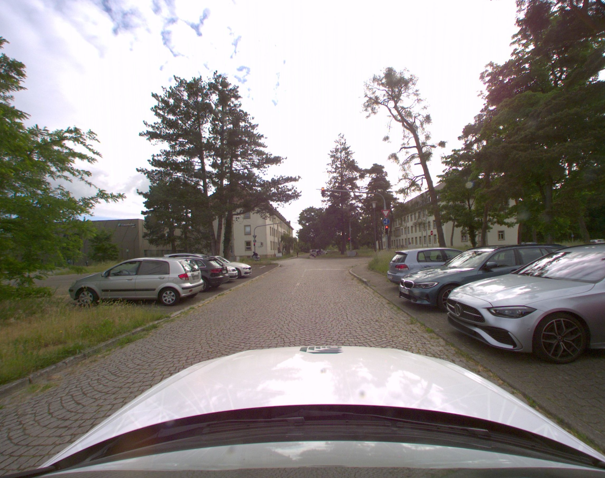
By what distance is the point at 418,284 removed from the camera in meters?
6.12

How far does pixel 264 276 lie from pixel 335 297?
9959 mm

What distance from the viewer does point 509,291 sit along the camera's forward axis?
3550mm

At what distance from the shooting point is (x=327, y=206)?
5078 cm

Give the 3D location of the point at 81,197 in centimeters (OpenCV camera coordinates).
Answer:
(-801, -146, 989)

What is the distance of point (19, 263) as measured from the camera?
8900 millimetres

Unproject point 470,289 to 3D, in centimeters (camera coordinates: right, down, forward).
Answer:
(273, 81, 399)

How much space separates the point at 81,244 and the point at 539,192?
34586 mm

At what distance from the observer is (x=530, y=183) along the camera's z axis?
66.4 feet

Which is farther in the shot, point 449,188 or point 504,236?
point 504,236

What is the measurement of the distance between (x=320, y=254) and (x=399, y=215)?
34485mm

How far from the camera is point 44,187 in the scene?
10823 millimetres

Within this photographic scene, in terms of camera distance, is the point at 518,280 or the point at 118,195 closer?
the point at 518,280

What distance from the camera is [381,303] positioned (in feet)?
23.6

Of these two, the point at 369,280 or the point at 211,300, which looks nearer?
the point at 211,300

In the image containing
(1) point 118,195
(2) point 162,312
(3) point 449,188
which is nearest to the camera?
(2) point 162,312

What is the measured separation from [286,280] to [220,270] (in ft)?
11.6

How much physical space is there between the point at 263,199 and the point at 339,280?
55.4ft

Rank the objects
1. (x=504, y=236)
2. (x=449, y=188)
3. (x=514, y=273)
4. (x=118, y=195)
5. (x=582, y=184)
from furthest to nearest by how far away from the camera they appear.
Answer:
(x=504, y=236), (x=449, y=188), (x=118, y=195), (x=582, y=184), (x=514, y=273)

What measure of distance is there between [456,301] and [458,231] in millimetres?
60504

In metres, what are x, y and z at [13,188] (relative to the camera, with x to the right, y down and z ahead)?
(-8.13, -1.39, 7.81)

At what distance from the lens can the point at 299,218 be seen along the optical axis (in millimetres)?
65413

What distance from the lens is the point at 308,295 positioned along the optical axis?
8499 mm
